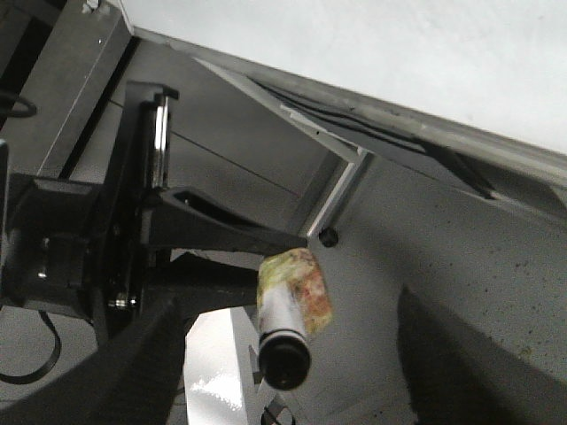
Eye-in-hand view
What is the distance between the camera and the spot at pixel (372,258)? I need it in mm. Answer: Approximately 1294 millimeters.
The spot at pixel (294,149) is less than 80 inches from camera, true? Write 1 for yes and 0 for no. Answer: 1
